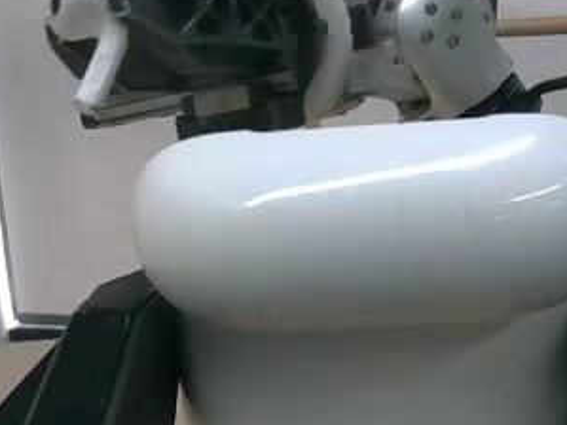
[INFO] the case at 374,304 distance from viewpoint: 0.078 m
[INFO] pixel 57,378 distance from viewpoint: 0.072 m
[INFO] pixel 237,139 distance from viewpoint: 0.084 m
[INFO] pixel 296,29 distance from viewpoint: 0.239 m
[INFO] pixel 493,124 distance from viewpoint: 0.081 m
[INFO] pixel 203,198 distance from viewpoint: 0.076 m
